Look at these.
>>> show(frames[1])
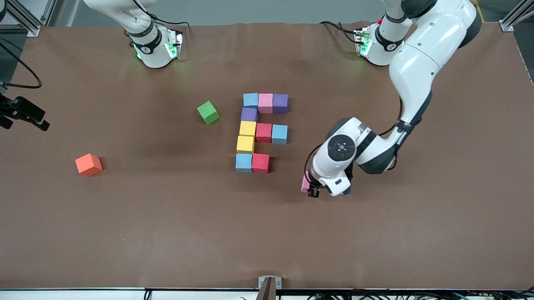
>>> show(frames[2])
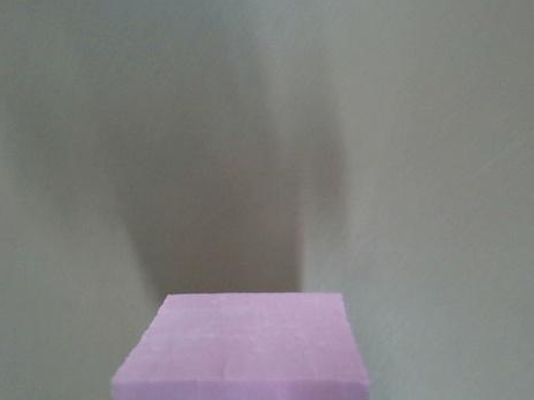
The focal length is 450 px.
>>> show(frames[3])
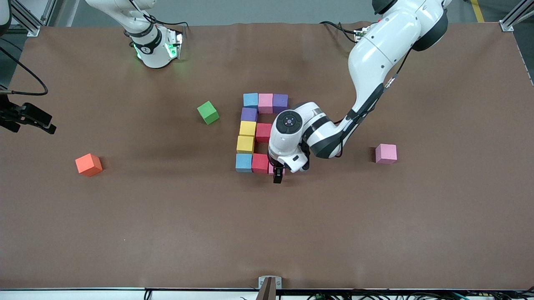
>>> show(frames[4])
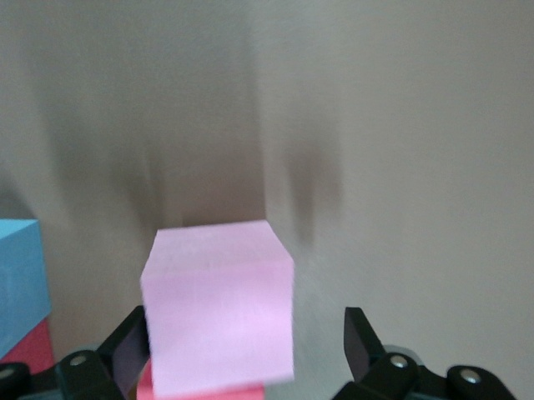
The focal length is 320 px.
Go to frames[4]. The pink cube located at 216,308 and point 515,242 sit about 19.8 cm from each other.
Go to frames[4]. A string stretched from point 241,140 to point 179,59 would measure 5.3 cm.
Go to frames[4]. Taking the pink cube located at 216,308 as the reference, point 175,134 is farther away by 4.7 cm.
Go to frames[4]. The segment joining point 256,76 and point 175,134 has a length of 5.5 cm.
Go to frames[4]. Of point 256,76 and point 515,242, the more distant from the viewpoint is point 515,242.
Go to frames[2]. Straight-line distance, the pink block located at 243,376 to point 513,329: 16.7 cm.
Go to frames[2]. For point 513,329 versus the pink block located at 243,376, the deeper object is point 513,329.
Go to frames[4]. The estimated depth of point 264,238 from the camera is 16.3 cm.
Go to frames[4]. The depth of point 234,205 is 19.1 cm.
